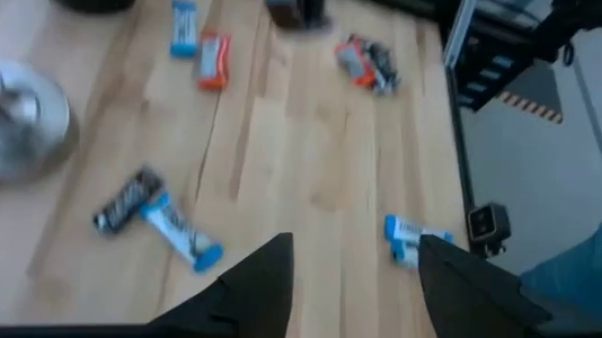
Of the spot at (90, 62) and the spot at (450, 312), the one farther from the camera is the spot at (90, 62).
For the spot at (72, 260) versus the spot at (207, 215), closer to the camera is the spot at (72, 260).
Given the spot at (250, 142) and the spot at (524, 33), the farther one from the lens is the spot at (524, 33).
From the lens, the spot at (484, 208) is about 46.8cm away.
The estimated distance from the spot at (90, 62) to the spot at (72, 260) is 24.4cm.
